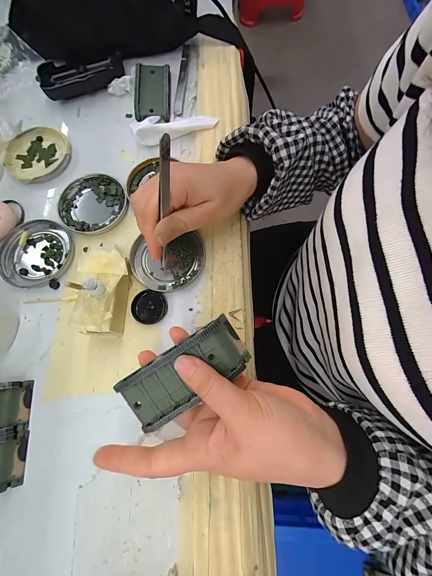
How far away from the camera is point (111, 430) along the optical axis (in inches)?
8.97

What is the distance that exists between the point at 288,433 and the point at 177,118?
1.213 feet

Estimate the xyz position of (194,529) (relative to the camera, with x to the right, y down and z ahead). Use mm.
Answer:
(-17, 196, 201)

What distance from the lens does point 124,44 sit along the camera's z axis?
1.146 feet

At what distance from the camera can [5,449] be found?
21.8 centimetres

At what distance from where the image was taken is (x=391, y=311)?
15.9 centimetres

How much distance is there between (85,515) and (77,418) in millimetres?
76

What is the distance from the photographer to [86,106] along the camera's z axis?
0.344m

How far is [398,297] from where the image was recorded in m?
0.158

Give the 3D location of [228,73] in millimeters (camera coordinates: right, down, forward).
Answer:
(18, -304, 351)

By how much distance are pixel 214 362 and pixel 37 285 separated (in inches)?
8.58

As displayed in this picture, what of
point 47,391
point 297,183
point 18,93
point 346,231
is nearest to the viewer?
point 346,231

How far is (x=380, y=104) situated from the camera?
0.762 feet

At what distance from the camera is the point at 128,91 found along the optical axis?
345mm

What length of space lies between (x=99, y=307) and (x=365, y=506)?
0.242m

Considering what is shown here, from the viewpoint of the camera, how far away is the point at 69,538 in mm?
206

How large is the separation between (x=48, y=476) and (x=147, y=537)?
102 millimetres

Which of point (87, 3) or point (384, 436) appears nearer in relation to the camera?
point (384, 436)

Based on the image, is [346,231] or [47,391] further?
[47,391]

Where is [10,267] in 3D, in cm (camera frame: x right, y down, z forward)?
(-22.9, -2.2, 27.6)

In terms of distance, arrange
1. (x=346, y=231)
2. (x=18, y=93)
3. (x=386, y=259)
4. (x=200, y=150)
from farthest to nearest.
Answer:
(x=18, y=93) → (x=200, y=150) → (x=346, y=231) → (x=386, y=259)

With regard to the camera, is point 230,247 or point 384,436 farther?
point 230,247

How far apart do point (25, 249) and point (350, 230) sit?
33.2cm
